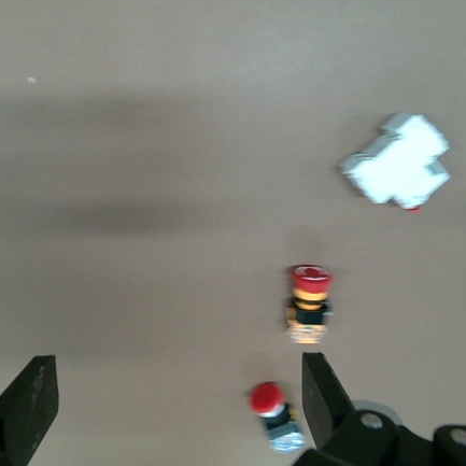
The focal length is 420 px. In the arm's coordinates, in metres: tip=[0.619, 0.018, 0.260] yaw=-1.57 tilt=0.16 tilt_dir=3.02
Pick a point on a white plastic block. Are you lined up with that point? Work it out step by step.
White plastic block: pixel (399, 170)
Spot straight below the gripper: (198, 197)
Gap right in the picture ≈ 0.183 m
Gap up in the picture ≈ 0.032 m
Picture right, in the arm's axes = (cos(yaw), sin(yaw)) = (cos(-1.57), sin(-1.57)) = (0.001, -1.000)
Picture up, in the arm's axes = (-sin(yaw), cos(yaw)) = (1.000, 0.001)
Move = gap right * picture right + gap up * picture up = 0.183 * (0.001, -1.000) + 0.032 * (1.000, 0.001) = (0.032, -0.183) m
Goal = tip + move = (0.619, 0.018) + (0.032, -0.183) = (0.651, -0.165) m
Length of the move = sqrt(0.032^2 + (-0.183)^2) = 0.186 m
Lined up (within 0.02 m)? 0.186 >= 0.02, so no
